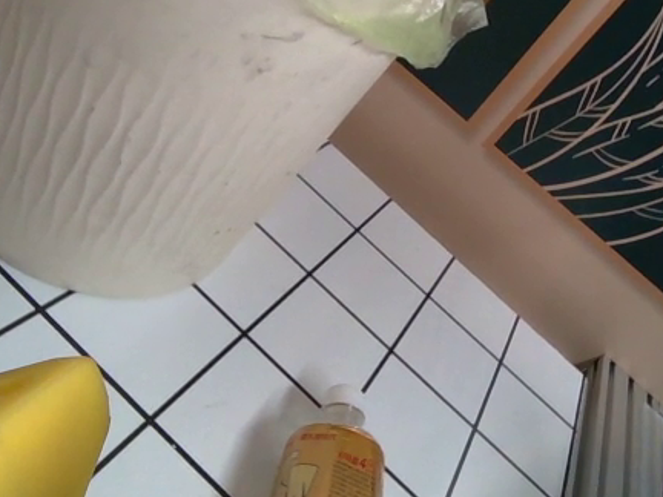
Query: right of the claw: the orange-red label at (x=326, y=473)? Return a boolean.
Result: false
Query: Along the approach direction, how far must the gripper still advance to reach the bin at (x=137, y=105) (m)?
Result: Along the gripper's pointing direction, the bin at (x=137, y=105) lies ahead of the fingertips by 0.220 m.
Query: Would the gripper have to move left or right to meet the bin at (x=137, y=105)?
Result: The side of the gripper that the bin at (x=137, y=105) is on is the left.
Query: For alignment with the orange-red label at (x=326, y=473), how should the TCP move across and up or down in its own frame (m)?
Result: To line the gripper up with the orange-red label at (x=326, y=473) in its own frame, it should move 0.042 m left and 0.243 m down.
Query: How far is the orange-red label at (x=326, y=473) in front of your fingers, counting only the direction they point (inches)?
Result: Ignoring sideways offset, the orange-red label at (x=326, y=473) is ahead of the fingertips along the gripper's pointing direction by 6.6 in.
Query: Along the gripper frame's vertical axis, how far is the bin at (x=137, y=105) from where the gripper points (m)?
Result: The TCP, moving up or down in the tool frame to center on the bin at (x=137, y=105), needs to go 0.035 m down.
